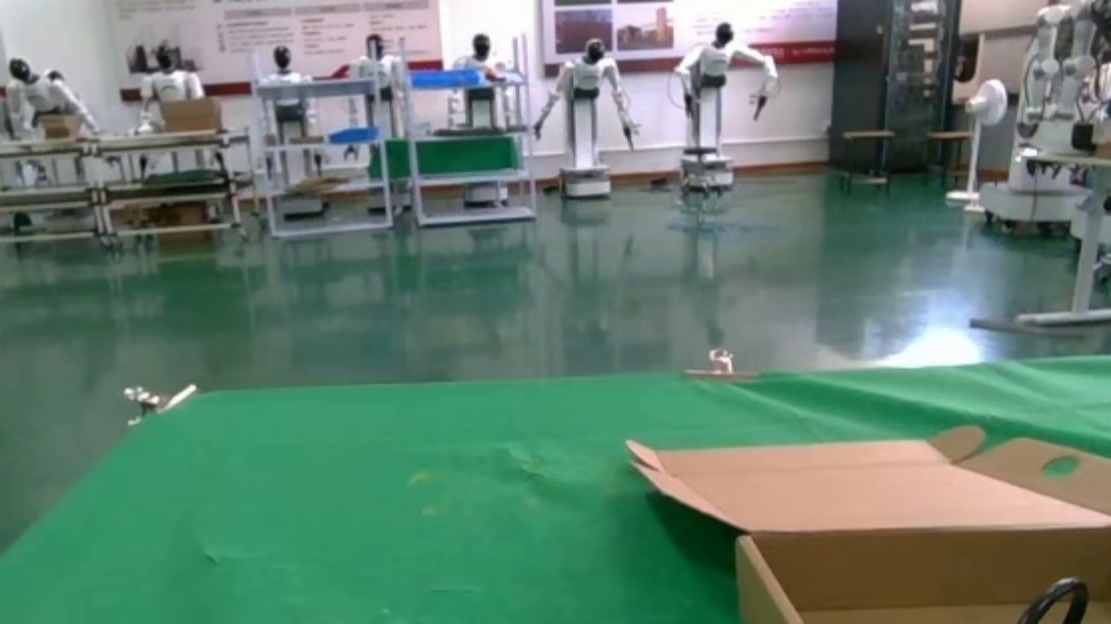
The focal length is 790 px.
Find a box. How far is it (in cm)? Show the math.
Pixel: (202, 113)
Edges: (163, 116), (221, 114)
Size in the image = sqrt((221 - 163)^2 + (116 - 114)^2) = 58 px
Real size: about 36.7 cm
Depth = focal length * real size / size in the image = 790 * 36.7 / 58 = 499.9 cm
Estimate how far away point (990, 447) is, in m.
0.601
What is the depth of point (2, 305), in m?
3.955
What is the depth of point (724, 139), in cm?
624.6
